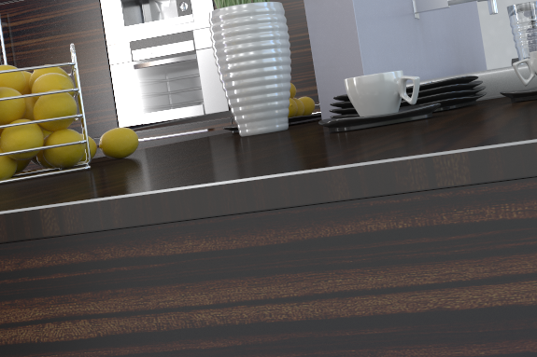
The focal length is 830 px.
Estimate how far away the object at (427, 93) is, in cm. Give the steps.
Endpoints: (340, 109), (484, 88)
Real span ≈ 23.6 cm
Span in pixels = √((484 - 340)² + (109 - 88)²) = 146 px
Depth = focal length × real span / span in pixels = 830 × 23.6 / 146 = 134.2 cm
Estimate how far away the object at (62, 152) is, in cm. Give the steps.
Endpoints: (43, 151), (85, 150)
Real span ≈ 5.6 cm
Span in pixels = √((85 - 43)² + (151 - 150)²) = 42 px
Depth = focal length × real span / span in pixels = 830 × 5.6 / 42 = 110.7 cm
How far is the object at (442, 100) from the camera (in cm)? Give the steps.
Endpoints: (330, 106), (476, 101)
Real span ≈ 23.8 cm
Span in pixels = √((476 - 330)² + (106 - 101)²) = 146 px
Depth = focal length × real span / span in pixels = 830 × 23.8 / 146 = 135.3 cm
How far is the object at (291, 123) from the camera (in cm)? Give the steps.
Endpoints: (226, 129), (321, 116)
Real span ≈ 23.2 cm
Span in pixels = √((321 - 226)² + (129 - 116)²) = 96 px
Depth = focal length × real span / span in pixels = 830 × 23.2 / 96 = 200.6 cm
